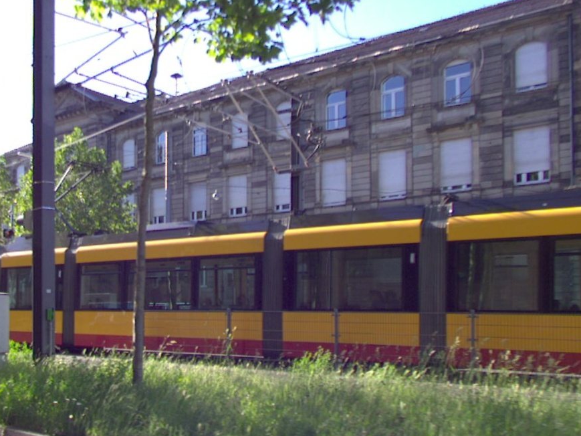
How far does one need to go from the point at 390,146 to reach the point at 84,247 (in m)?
25.1

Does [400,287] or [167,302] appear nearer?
[400,287]

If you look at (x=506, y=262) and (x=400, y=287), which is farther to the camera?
(x=400, y=287)

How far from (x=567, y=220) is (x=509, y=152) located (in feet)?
82.4

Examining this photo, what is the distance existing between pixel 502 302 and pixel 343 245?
4871mm

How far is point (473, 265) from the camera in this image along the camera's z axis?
1298 cm

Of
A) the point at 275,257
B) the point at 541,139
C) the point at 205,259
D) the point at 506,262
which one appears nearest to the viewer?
the point at 506,262

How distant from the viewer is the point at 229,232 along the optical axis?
15.5 m

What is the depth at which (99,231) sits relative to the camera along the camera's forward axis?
1773 centimetres

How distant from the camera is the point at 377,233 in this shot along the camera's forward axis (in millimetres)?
13820

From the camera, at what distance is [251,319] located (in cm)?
1486

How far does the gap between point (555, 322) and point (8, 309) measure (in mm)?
9458

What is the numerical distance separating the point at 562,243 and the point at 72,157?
32.7 m

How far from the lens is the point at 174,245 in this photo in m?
16.2

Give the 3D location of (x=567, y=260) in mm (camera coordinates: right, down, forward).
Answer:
(5335, 871, 14477)

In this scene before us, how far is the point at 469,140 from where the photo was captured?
37.6 metres

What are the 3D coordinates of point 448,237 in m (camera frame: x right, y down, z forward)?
(2.81, 0.38, 13.07)

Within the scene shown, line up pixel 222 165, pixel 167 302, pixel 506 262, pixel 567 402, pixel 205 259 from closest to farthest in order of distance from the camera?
pixel 567 402 < pixel 506 262 < pixel 167 302 < pixel 205 259 < pixel 222 165

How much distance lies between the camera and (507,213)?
12.8 metres

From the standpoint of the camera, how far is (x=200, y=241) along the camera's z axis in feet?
52.1

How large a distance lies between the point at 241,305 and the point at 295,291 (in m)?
1.36

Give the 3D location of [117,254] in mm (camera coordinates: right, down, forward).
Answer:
(-4569, 908, 17189)
